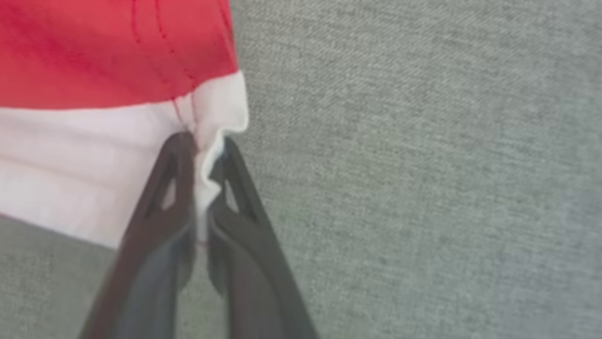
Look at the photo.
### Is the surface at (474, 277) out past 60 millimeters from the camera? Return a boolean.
true

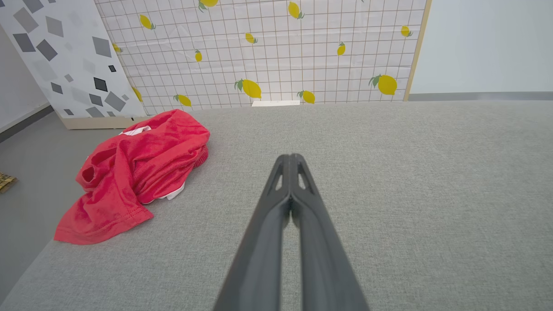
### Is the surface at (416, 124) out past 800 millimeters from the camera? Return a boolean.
false

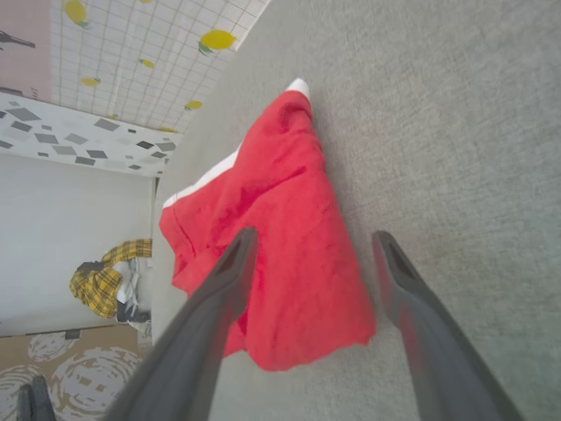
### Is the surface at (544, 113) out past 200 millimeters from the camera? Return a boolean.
false

